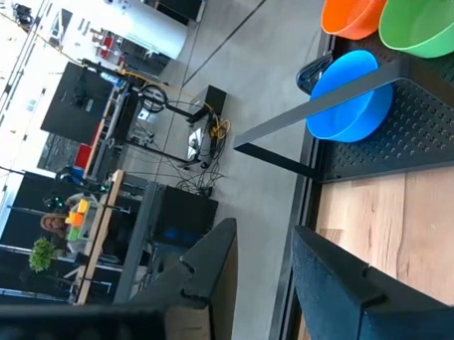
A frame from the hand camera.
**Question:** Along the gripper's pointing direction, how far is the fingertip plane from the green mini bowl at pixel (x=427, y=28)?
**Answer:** 319 mm

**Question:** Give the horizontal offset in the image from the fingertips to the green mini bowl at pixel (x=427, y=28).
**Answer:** right: 215 mm

